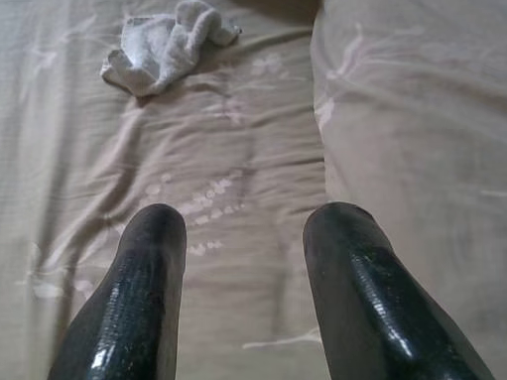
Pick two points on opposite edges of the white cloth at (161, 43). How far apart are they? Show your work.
Actual size ≈ 18.0 cm
Edges: (108, 81), (212, 7)
Size in pixels = √((212 − 108)² + (81 − 7)²) = 128 px
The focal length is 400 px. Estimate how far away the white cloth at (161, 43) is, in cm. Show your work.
Depth = focal length × actual size ÷ size in pixels = 400 × 18.0 ÷ 128 = 56.2 cm
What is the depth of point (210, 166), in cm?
47.1
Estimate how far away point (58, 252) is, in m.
0.425
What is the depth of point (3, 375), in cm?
36.3
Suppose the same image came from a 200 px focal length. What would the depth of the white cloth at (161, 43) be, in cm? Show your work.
Depth = focal length × actual size ÷ size in pixels = 200 × 18.0 ÷ 128 = 28.1 cm
